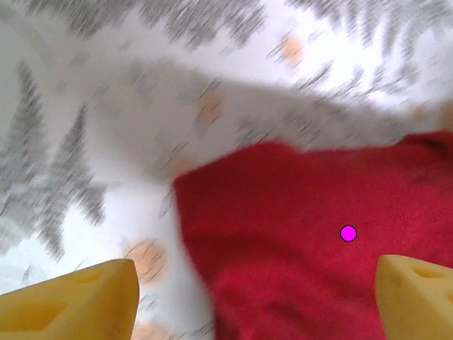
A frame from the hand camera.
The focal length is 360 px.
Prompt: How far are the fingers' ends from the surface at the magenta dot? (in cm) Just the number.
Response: 5.8

